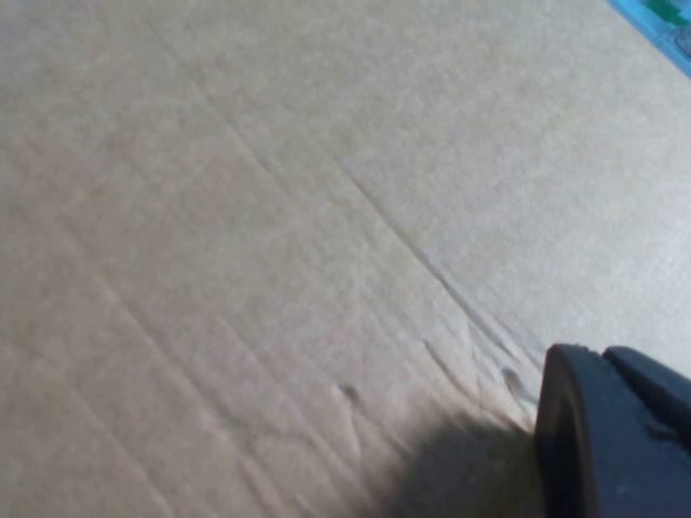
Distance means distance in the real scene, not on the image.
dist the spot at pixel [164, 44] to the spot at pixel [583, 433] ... 15.0 cm
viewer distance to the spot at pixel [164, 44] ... 18.2 cm
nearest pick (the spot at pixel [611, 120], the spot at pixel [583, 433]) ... the spot at pixel [583, 433]
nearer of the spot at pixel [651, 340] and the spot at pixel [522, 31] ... the spot at pixel [651, 340]
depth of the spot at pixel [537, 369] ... 17.9 cm
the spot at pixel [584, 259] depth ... 20.8 cm
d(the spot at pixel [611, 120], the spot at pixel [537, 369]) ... 12.4 cm
